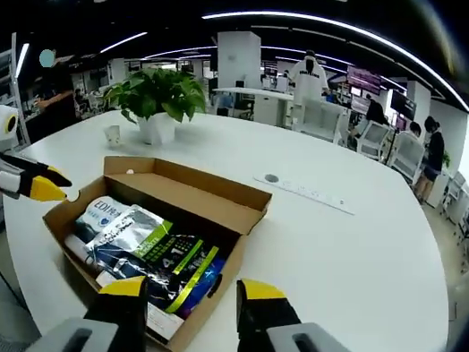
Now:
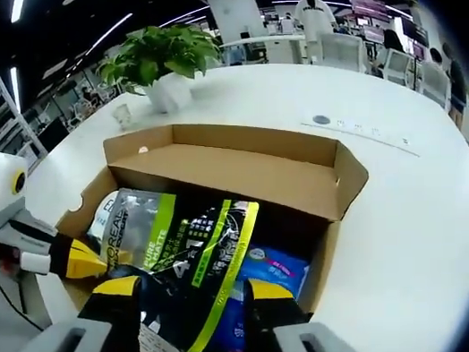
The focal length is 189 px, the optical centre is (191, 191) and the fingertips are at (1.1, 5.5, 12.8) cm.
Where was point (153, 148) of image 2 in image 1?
[137, 172]
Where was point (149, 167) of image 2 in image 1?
[136, 185]
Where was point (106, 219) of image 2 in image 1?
[98, 214]
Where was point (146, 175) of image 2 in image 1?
[130, 188]
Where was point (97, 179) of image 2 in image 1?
[93, 183]
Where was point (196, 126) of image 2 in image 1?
[172, 164]
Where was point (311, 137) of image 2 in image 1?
[253, 189]
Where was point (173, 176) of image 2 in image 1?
[149, 193]
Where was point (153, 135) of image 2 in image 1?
[140, 163]
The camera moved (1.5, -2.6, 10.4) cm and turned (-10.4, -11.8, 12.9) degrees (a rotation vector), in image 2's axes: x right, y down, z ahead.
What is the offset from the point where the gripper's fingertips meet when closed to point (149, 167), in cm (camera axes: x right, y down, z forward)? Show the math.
In image 1: (136, 185)
Lens distortion: too large to triangulate
Depth ≈ 22.9 cm
Right of the camera = (x − centre x) × depth / focal length = (149 − 191) × 22.9 / 189 = -5.1 cm
Down from the camera = (y − centre y) × depth / focal length = (167 − 191) × 22.9 / 189 = -2.9 cm
Offset = (right, down, depth) − fingertips = (-5.1, -2.9, 22.9) − (1.1, 5.5, 12.8) = (-6.2, -8.4, 10.1) cm
Is that point where the fingertips would close? no
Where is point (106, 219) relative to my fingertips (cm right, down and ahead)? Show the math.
In image 1: (98, 214)
Lens distortion: too large to triangulate
Depth ≈ 21.9 cm
Right of the camera ≈ -10.6 cm
Down from the camera ≈ 3.6 cm
Offset = (right, down, depth) − fingertips = (-10.6, 3.6, 21.9) − (1.1, 5.5, 12.8) = (-11.7, -1.9, 9.1) cm
Is that point where the fingertips would close? no
